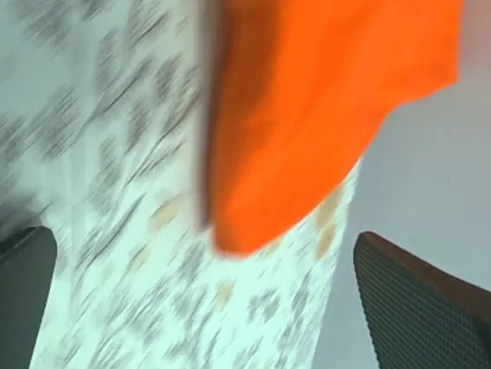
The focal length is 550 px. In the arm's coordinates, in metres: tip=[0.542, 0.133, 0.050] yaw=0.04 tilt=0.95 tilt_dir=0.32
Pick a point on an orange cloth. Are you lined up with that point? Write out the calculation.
Orange cloth: pixel (312, 100)
Spot straight below the gripper: (105, 192)
Offset right in the image ≈ 0.084 m
Offset up in the image ≈ 0.003 m
Image right, in the arm's axes = (cos(yaw), sin(yaw)) = (cos(0.04), sin(0.04)) = (0.999, 0.040)
Image up, in the arm's axes = (-sin(yaw), cos(yaw)) = (-0.040, 0.999)
Move = offset right * image right + offset up * image up = 0.084 * (0.999, 0.040) + 0.003 * (-0.040, 0.999) = (0.084, 0.006) m
Goal = tip + move = (0.542, 0.133) + (0.084, 0.006) = (0.626, 0.139) m
Distance to move = sqrt(0.084^2 + 0.006^2) = 0.084 m
Lined up (within 0.02 m)? 0.084 >= 0.02, so no
